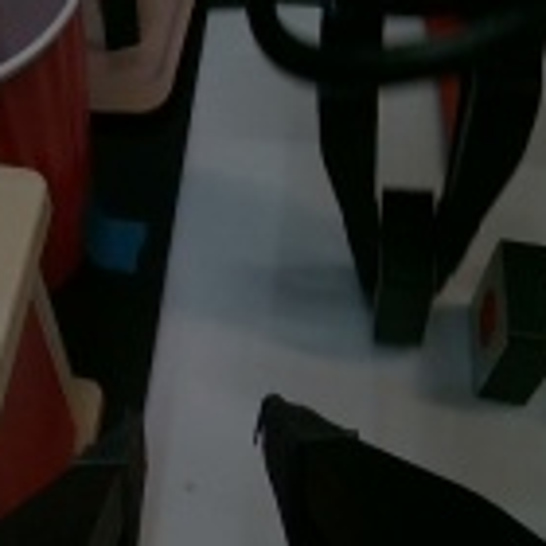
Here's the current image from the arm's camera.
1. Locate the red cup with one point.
(25, 142)
